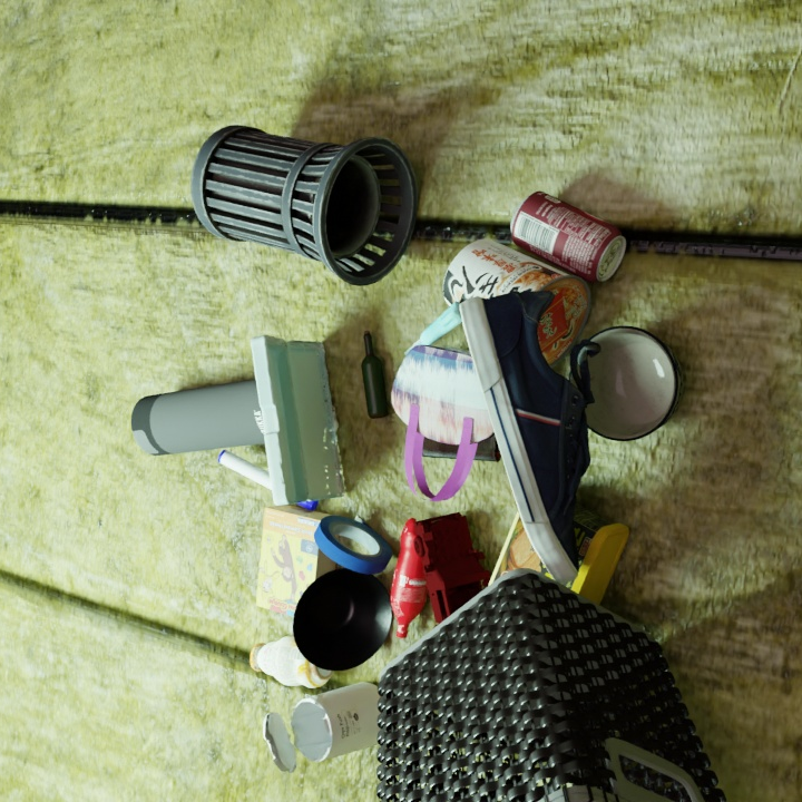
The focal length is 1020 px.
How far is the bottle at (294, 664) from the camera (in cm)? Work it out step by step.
Endpoints: (255, 644), (327, 681)
True span ≈ 10.1 cm
Span in pixels = √((327 − 255)² + (681 − 644)²) = 81 px
Distance = focal length × true span / span in pixels = 1020 × 10.1 / 81 = 127.2 cm
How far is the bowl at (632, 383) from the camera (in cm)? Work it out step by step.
Endpoints: (625, 325), (625, 440)
True span ≈ 11.8 cm
Span in pixels = 440 − 325 = 115 px
Distance = focal length × true span / span in pixels = 1020 × 11.8 / 115 = 104.7 cm
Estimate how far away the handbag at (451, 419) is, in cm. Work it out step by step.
Endpoints: (420, 343), (451, 498)
True span ≈ 17.3 cm
Span in pixels = √((451 − 420)² + (498 − 343)²) = 158 px
Distance = focal length × true span / span in pixels = 1020 × 17.3 / 158 = 111.7 cm
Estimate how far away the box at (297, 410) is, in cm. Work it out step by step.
Endpoints: (282, 339), (309, 500)
True span ≈ 19.4 cm
Span in pixels = √((309 − 282)² + (500 − 339)²) = 163 px
Distance = focal length × true span / span in pixels = 1020 × 19.4 / 163 = 121.4 cm
